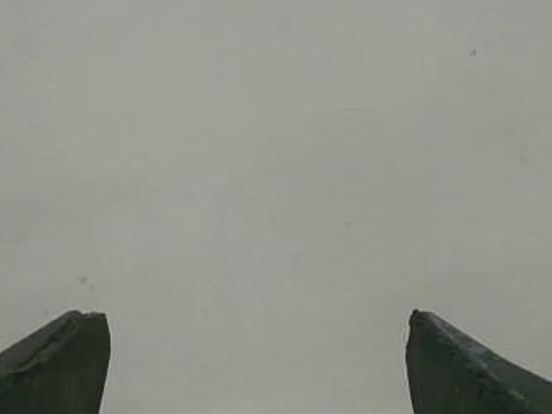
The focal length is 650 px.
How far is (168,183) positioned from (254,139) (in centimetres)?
6.8

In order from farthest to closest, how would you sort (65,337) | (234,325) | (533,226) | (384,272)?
(533,226) → (384,272) → (234,325) → (65,337)

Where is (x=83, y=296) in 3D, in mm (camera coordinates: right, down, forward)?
(-111, 51, 366)

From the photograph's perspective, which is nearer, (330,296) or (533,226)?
(330,296)

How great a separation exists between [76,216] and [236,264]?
0.101 meters

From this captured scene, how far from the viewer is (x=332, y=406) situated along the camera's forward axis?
0.362 meters

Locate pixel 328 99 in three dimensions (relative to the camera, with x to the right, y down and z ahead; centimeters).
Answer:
(3.7, -7.6, 47.1)

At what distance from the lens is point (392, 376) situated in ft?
1.241

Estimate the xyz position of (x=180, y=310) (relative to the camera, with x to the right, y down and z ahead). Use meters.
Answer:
(-0.056, 0.061, 0.373)

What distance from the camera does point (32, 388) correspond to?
10.1cm

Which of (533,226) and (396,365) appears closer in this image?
(396,365)

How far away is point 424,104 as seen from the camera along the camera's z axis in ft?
1.593

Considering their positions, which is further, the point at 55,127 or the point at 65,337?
the point at 55,127

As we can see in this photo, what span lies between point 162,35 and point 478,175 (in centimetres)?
24.7

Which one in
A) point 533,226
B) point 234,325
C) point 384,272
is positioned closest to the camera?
point 234,325

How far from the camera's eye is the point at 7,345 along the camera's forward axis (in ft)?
1.128

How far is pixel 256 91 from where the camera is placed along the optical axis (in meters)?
0.462

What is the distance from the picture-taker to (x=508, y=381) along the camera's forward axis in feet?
0.322

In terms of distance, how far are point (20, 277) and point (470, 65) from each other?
0.366 metres

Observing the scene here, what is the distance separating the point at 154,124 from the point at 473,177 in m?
0.225

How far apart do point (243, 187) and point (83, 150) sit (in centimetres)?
10.5

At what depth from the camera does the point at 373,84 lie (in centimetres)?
48.6

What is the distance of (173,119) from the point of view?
1.432 ft
